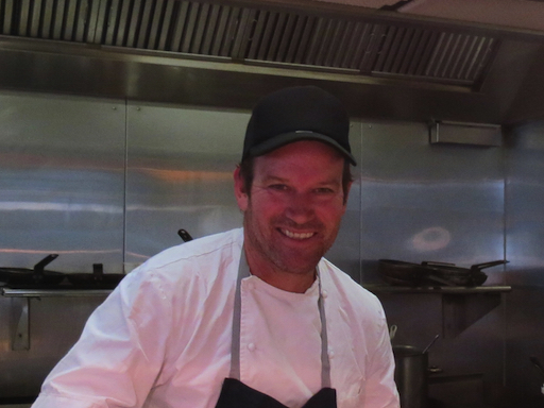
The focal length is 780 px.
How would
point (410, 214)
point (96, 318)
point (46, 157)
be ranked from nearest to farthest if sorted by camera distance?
point (96, 318), point (46, 157), point (410, 214)

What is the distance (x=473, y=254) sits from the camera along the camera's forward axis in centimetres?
395

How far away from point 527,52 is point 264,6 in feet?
7.32

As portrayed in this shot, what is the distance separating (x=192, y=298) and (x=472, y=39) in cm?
235

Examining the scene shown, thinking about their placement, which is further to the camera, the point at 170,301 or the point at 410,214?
the point at 410,214

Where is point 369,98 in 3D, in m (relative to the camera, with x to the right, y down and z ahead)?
(0.44, -0.47, 3.58)

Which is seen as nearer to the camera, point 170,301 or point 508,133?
point 170,301

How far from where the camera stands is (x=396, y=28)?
3.39 m

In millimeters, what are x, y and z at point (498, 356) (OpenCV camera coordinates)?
(1158, 778, 3916)

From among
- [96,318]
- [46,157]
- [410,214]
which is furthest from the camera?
[410,214]

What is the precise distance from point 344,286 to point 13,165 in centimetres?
174

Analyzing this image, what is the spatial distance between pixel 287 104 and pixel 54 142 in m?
1.83

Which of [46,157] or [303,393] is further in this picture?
[46,157]

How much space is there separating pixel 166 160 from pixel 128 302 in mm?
1800

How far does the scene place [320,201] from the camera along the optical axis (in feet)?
5.55

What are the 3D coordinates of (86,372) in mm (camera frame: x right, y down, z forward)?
(-371, 337, 1541)

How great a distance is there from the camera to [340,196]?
1739mm

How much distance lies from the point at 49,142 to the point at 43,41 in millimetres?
417

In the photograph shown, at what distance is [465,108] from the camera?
3.80 m

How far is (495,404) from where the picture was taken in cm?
384

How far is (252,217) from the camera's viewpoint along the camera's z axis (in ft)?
5.75

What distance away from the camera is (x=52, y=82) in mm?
3156

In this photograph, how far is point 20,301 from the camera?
10.2ft
